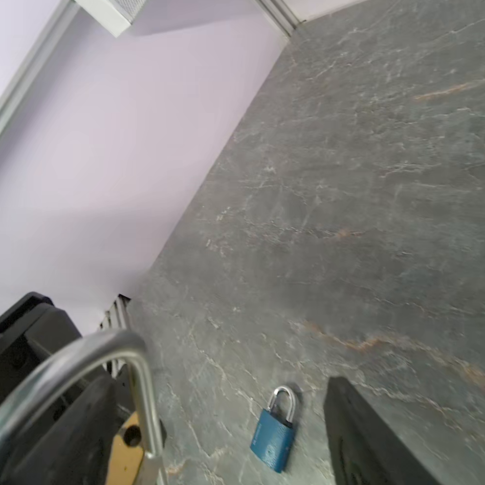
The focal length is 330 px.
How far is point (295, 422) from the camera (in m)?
0.303
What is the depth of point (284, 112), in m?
0.593
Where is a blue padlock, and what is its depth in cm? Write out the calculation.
Pixel: (273, 432)
Edges: (257, 421), (296, 434)
Span in pixels = sqrt((296 - 257)**2 + (434 - 421)**2) = 41 px
Physical span ~ 3.7 cm
Distance from the camera = focal length * physical span / span in pixels = 330 * 3.7 / 41 = 29.8 cm
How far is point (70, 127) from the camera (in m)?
0.657
